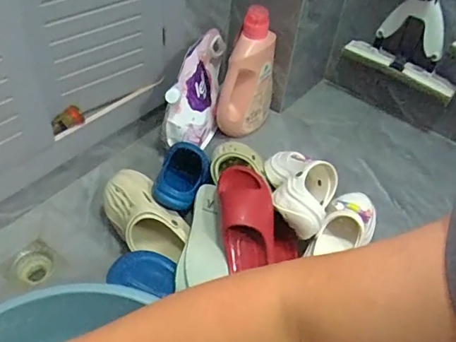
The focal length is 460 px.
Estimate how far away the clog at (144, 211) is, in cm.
91.7
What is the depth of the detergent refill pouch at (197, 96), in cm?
113.5
